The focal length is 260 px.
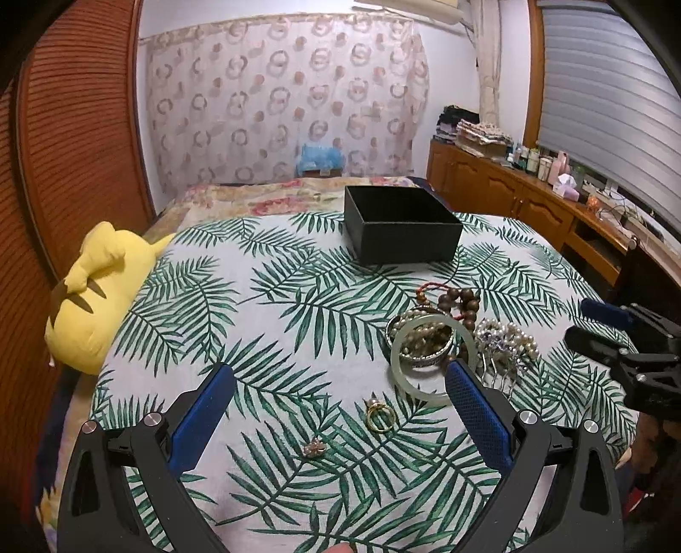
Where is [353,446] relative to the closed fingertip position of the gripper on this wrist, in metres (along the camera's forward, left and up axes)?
(0.024, -0.009, -0.071)

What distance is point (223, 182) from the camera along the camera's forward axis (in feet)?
6.228

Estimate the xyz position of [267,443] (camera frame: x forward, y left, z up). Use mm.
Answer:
(152, 50, -105)

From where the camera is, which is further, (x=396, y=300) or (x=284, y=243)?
(x=284, y=243)

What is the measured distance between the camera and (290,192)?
4.240 ft

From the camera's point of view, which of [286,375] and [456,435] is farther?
[286,375]

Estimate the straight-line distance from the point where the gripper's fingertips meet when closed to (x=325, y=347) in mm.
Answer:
90

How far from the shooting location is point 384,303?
0.261 metres

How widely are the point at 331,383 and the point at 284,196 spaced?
1213mm

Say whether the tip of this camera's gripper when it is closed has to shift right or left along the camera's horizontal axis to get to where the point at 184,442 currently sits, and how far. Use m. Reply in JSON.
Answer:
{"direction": "left", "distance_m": 0.049}

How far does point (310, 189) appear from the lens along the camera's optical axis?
1312 mm

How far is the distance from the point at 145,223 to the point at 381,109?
1.883m

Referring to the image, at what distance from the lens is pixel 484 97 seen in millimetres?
1452

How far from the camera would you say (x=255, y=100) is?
153.8cm

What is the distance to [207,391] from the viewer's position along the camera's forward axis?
84 millimetres

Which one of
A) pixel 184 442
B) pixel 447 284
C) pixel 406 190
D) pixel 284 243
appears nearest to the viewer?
pixel 184 442

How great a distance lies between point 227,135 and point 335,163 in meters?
0.915

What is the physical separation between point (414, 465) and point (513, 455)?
115mm

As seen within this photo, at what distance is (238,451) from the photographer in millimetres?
145

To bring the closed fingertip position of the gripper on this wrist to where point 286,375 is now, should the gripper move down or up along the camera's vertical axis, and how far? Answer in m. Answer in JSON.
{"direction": "down", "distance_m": 0.033}

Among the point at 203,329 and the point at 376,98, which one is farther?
the point at 376,98

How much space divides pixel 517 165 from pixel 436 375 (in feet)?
6.176

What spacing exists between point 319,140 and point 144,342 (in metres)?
2.093

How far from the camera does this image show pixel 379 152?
197.7 centimetres

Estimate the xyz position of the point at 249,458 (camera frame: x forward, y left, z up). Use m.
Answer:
(0.141, 0.061, -0.114)

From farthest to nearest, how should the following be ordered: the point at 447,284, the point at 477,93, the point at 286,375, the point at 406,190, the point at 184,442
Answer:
1. the point at 477,93
2. the point at 406,190
3. the point at 447,284
4. the point at 286,375
5. the point at 184,442

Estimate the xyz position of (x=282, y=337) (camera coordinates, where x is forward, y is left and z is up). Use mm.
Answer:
(224, 51, -42)
